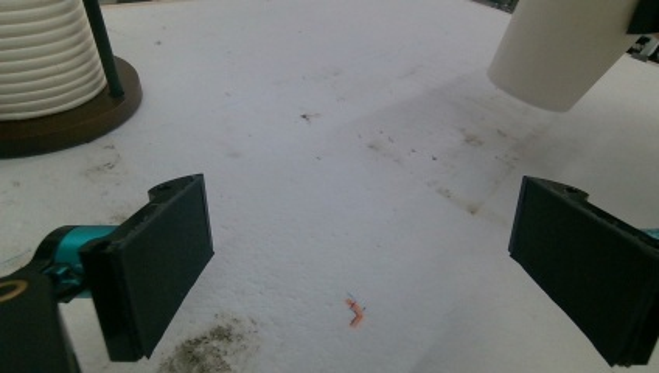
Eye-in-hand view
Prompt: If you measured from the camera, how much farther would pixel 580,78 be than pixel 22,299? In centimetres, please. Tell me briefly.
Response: 13.0 cm, approximately.

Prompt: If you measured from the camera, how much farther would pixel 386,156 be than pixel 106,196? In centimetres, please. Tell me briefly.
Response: 5.4 cm, approximately.

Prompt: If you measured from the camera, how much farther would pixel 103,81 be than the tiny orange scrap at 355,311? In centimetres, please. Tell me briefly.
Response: 6.2 cm, approximately.

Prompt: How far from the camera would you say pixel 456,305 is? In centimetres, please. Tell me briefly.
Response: 13.9 cm.

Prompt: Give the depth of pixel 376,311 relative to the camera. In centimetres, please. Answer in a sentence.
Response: I'd estimate 13.2 cm.

